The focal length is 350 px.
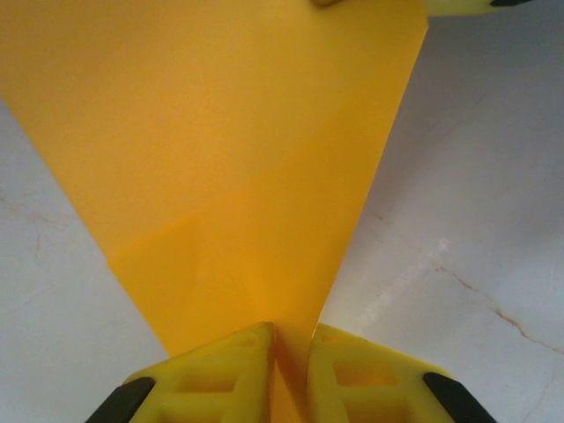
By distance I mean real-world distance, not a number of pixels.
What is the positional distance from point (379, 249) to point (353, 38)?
0.063m

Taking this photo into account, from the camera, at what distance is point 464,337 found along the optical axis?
0.108 meters

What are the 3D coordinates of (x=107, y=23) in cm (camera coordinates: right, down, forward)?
(-4.8, -5.1, 9.3)

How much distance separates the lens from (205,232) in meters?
0.098

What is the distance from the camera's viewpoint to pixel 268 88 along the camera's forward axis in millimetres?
99

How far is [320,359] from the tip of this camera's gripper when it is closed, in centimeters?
2.4

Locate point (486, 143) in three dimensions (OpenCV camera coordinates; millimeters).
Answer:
(64, -21, 107)

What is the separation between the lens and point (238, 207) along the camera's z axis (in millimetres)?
98

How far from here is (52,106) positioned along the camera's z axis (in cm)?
9.3

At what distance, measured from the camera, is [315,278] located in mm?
102

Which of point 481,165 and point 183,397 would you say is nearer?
point 183,397

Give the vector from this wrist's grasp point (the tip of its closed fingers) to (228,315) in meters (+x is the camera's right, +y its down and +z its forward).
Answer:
(-0.017, -0.005, 0.005)

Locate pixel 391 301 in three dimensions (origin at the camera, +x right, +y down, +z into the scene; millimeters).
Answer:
(33, 28, 105)

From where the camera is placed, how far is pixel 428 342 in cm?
10.7

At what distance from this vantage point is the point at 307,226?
3.98 inches

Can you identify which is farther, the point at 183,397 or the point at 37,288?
the point at 37,288

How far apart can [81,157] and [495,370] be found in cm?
14.0

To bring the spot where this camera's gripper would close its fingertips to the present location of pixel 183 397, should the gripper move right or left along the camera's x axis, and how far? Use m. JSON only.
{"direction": "left", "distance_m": 0.019}

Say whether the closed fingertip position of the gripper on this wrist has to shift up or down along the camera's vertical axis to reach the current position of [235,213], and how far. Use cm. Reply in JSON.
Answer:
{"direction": "up", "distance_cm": 3.4}

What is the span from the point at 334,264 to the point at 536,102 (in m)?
0.082

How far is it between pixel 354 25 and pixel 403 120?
1.24 inches

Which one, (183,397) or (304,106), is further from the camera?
(304,106)

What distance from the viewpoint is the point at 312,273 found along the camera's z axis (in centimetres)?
10.2

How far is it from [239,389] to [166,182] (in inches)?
2.30
